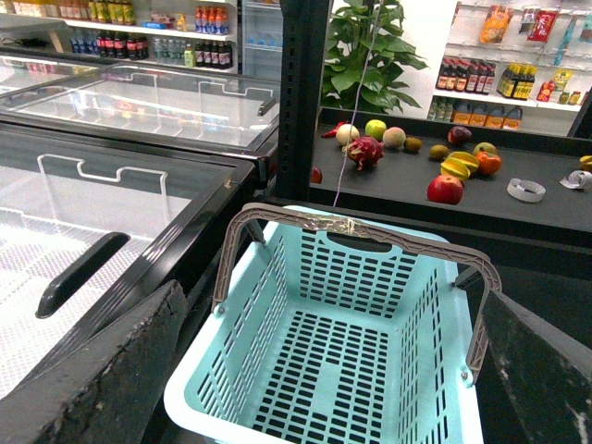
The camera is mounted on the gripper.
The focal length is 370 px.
### Point to the basket, then give the depth in metres.
x=277, y=371, 0.59 m

### the point at x=466, y=193 or the point at x=189, y=302 nearer to camera
Reply in plain English.
Of the point at x=189, y=302 and the point at x=466, y=193, the one nearer the lens is the point at x=189, y=302.

